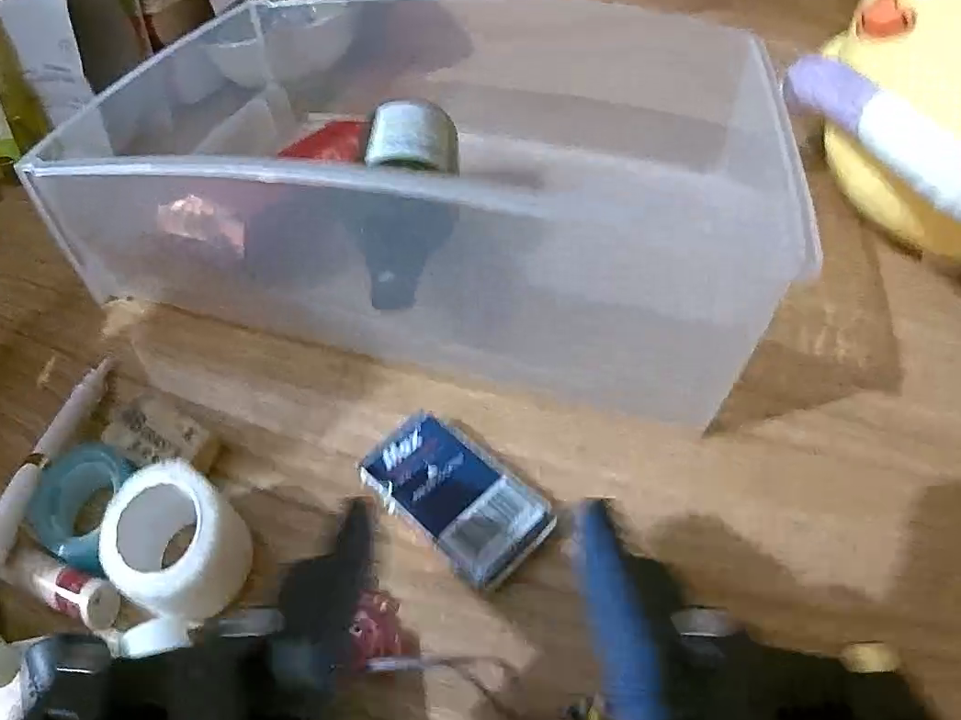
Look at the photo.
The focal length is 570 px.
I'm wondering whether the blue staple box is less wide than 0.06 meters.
yes
